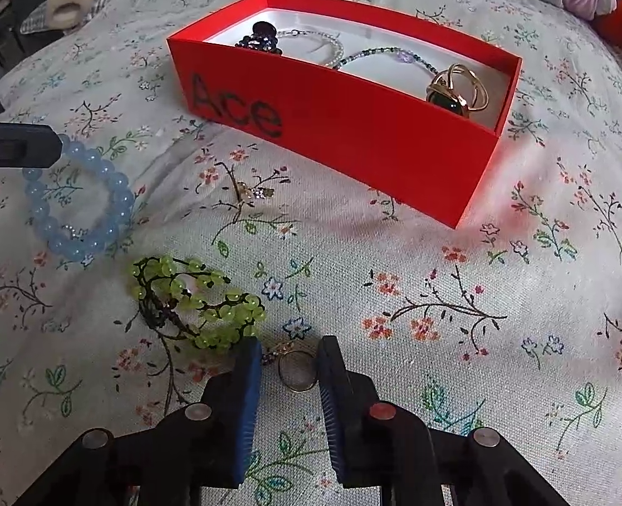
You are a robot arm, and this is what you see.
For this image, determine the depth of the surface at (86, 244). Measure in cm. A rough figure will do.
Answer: 15 cm
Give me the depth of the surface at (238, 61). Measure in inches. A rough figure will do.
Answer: 6 in
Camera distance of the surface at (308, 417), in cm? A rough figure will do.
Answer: 11 cm
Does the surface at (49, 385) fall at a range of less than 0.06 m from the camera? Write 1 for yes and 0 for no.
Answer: 0
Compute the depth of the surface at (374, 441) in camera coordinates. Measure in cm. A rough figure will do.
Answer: 7 cm
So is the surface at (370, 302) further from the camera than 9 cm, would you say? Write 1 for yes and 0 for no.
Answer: 1
